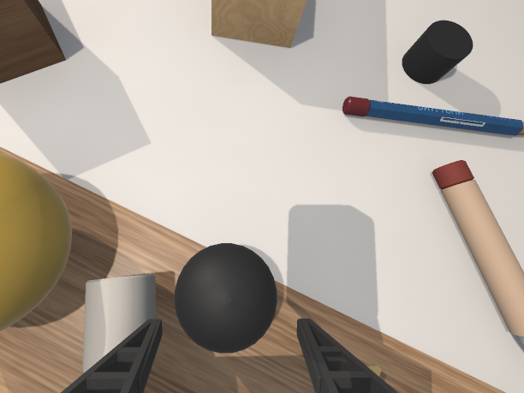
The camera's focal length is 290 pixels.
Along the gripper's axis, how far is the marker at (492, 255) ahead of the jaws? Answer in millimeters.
~34 millimetres
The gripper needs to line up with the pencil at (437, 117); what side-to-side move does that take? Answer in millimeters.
right by 113 millimetres
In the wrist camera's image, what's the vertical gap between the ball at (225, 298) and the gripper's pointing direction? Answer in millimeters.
up by 13 millimetres
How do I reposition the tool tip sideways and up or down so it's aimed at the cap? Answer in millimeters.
right by 110 millimetres, up by 108 millimetres
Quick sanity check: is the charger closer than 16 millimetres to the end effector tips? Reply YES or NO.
NO
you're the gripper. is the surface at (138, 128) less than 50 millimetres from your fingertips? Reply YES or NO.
NO
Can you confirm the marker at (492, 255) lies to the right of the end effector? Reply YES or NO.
YES
